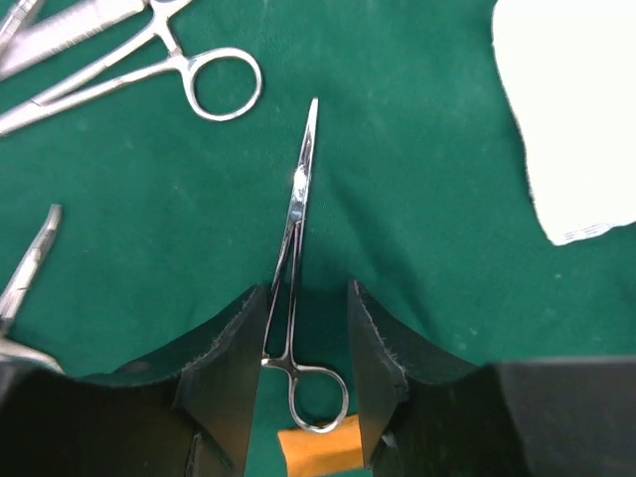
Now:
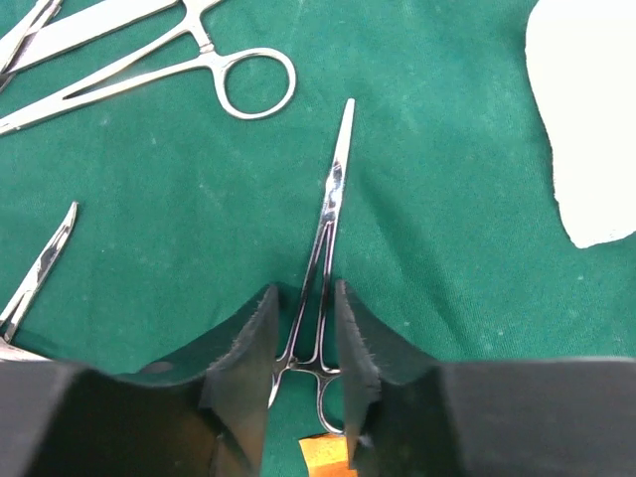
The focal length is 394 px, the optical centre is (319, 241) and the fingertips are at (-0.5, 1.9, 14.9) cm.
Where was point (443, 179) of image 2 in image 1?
[413, 176]
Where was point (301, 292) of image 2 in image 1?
[271, 290]
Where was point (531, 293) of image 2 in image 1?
[506, 292]
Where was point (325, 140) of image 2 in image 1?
[293, 140]
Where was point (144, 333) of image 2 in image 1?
[128, 330]
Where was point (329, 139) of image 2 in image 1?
[297, 138]
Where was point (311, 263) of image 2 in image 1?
[281, 262]
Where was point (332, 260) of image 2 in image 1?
[301, 259]
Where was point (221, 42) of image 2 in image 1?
[189, 44]
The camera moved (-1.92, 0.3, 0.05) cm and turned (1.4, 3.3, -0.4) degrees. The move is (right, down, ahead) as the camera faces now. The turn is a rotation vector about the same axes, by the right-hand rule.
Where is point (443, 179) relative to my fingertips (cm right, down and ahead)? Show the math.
In image 1: (413, 176)
Lens distortion: small
Corrected for the turn = (413, 176) rotated by (-1.4, -3.3, 0.4) degrees = (389, 187)
Shift in x = 389 − 443 = -54 px
Pixels from centre = 389 − 319 = 70 px
Depth = (focal length × move right − pixels from centre × move ahead) / shift = (394 × (-1.92) − 70 × 0.05) / (-54) = (-756.48 − 3.5) / (-54) = -759.98 / (-54) = 14.1 cm
Right of the camera = (x − centre x) × depth / focal length = (443 − 319) × 14.1 / 394 = 4.4 cm
Down from the camera = (y − centre y) × depth / focal length = (179 − 241) × 14.1 / 394 = -2.2 cm
Offset = (right, down, depth) − fingertips = (4.4, -2.2, 14.1) − (-0.5, 1.9, 14.9) = (4.9, -4.1, -0.8) cm
Would closing now pinch that exact spot? no
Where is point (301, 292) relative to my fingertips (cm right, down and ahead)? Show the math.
In image 1: (271, 290)
Lens distortion: small
Corrected for the turn = (271, 290) rotated by (-1.4, -3.3, 0.4) degrees = (247, 300)
Shift in x = 247 − 301 = -54 px
Pixels from centre = 247 − 319 = -72 px
Depth = (focal length × move right − pixels from centre × move ahead) / shift = (394 × (-1.92) − (-72) × 0.05) / (-54) = (-756.48 − (-3.6)) / (-54) = -752.88 / (-54) = 13.9 cm
Right of the camera = (x − centre x) × depth / focal length = (301 − 319) × 13.9 / 394 = -0.6 cm
Down from the camera = (y − centre y) × depth / focal length = (292 − 241) × 13.9 / 394 = 1.8 cm
Offset = (right, down, depth) − fingertips = (-0.6, 1.8, 13.9) − (-0.5, 1.9, 14.9) = (-0.1, -0.1, -1.0) cm
Would closing now pinch that exact spot? yes
